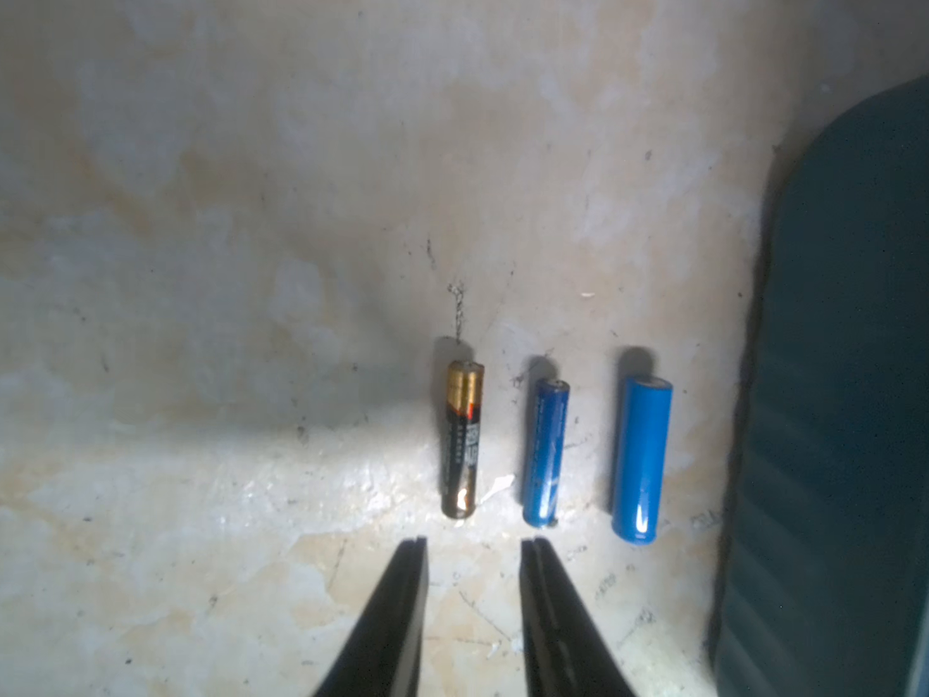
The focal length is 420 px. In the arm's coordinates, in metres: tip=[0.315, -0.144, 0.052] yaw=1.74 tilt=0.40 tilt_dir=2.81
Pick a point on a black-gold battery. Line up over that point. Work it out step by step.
Black-gold battery: pixel (464, 440)
Going straight down, the gripper lands at: (467, 489)
Offset right in the picture ≈ -0.001 m
Offset up in the picture ≈ 0.014 m
Picture right, in the arm's axes = (cos(yaw), sin(yaw)) = (cos(1.74), sin(1.74)) = (-0.168, 0.986)
Picture up, in the arm's axes = (-sin(yaw), cos(yaw)) = (-0.986, -0.168)
Move = offset right · picture right + offset up · picture up = -0.001 · (-0.168, 0.986) + 0.014 · (-0.986, -0.168) = (-0.014, -0.003) m
Target = tip + move = (0.315, -0.144) + (-0.014, -0.003) = (0.301, -0.147) m
Length of the move = √((-0.014)² + (-0.003)²) = 0.014 m
Lined up before moving (within 0.02 m)? 0.014 < 0.02, so yes
